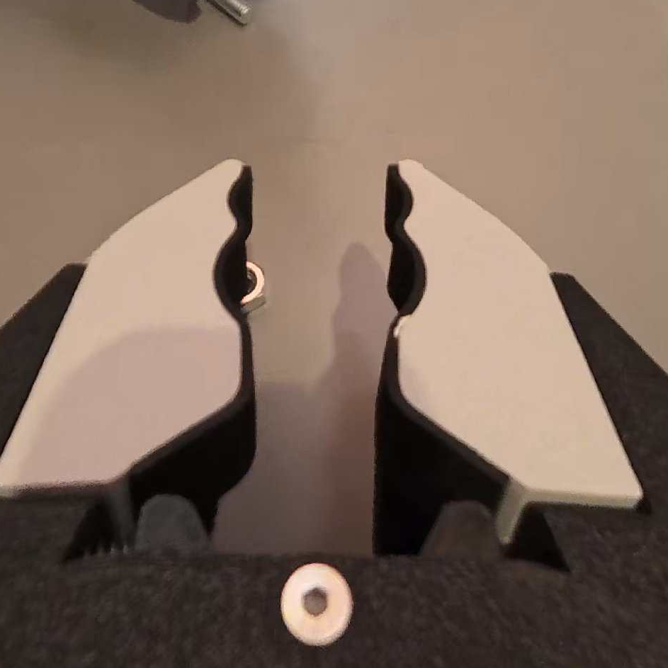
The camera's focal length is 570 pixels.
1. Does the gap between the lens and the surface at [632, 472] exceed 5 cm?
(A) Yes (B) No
A
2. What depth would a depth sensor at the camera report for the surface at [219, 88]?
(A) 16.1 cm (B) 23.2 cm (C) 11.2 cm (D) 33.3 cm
B
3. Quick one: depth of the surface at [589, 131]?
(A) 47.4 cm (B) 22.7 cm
B
